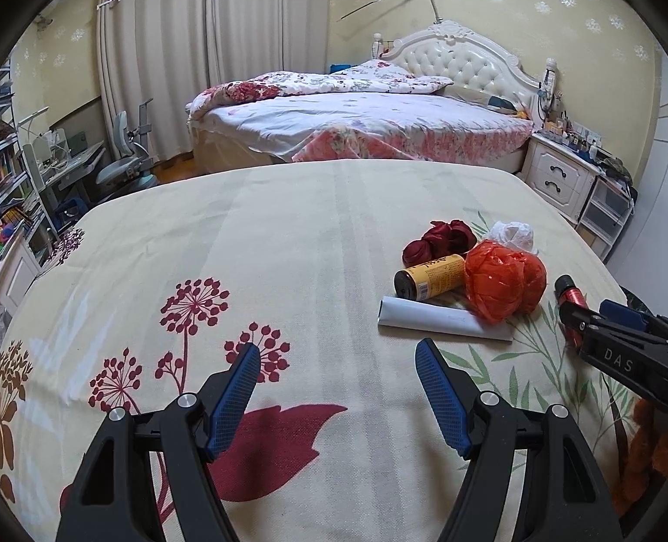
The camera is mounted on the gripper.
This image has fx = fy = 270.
depth at the spot at <330, 239> = 22.3 cm
depth at the spot at <388, 78> = 177.1 cm
depth at the spot at <348, 421> = 11.7 cm
depth at the spot at <526, 233> = 17.2 cm
depth at the spot at <461, 267> = 16.8 cm
depth at the spot at <432, 140> = 70.6 cm
